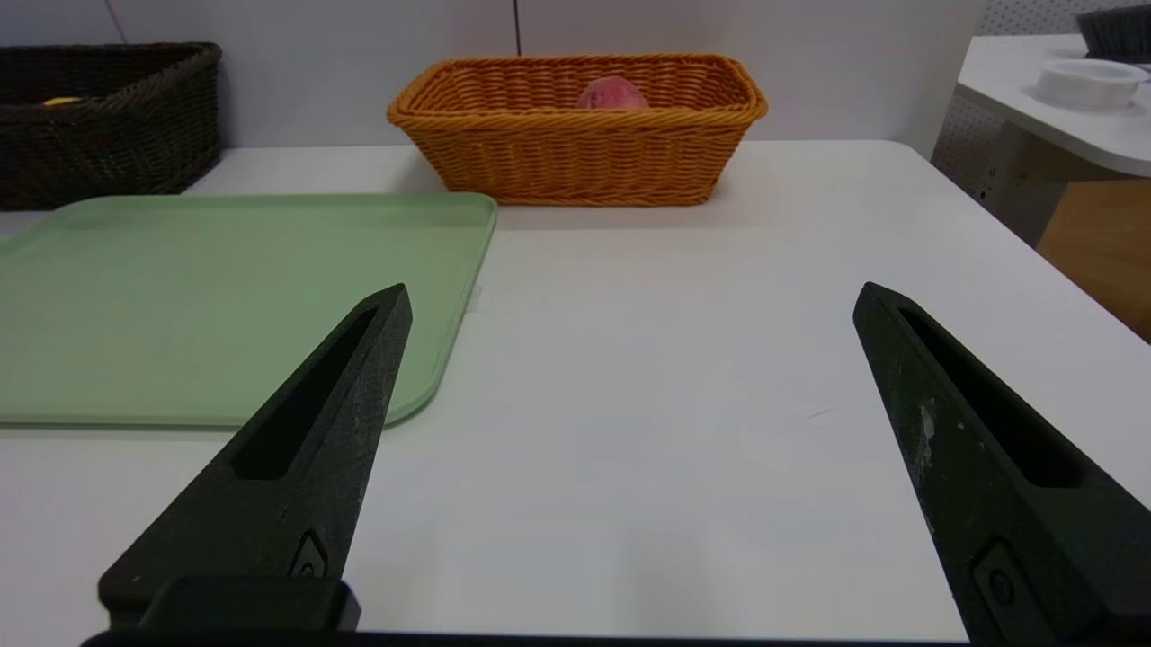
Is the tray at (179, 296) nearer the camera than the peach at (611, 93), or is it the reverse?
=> the tray
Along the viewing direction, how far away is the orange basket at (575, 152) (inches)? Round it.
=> around 18 inches
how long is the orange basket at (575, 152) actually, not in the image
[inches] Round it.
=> around 10 inches
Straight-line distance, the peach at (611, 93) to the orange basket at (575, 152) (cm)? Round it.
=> around 9 centimeters
